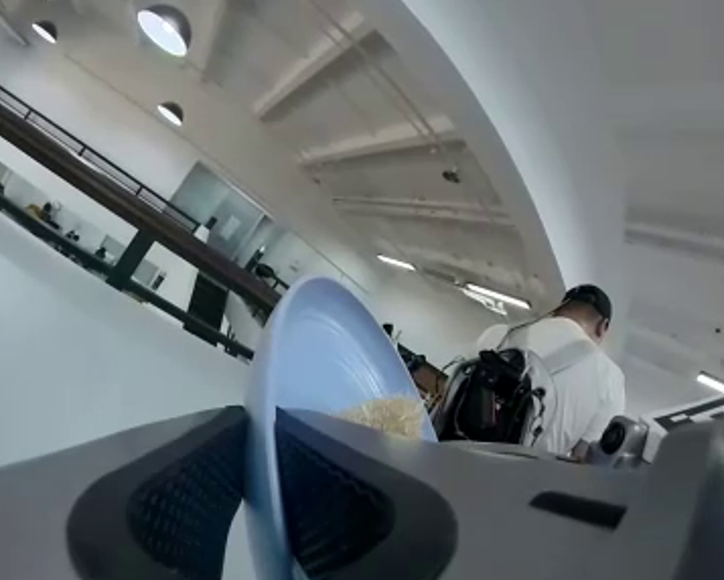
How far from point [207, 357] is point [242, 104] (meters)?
Looks like 6.310 meters.

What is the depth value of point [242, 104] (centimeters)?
Maybe 524.8 centimeters.

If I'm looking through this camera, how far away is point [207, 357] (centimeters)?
Close to 74.2 centimeters.

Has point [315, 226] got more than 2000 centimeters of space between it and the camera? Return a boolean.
False

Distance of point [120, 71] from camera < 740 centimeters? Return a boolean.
True

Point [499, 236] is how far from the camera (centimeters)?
Approximately 504.5 centimeters.

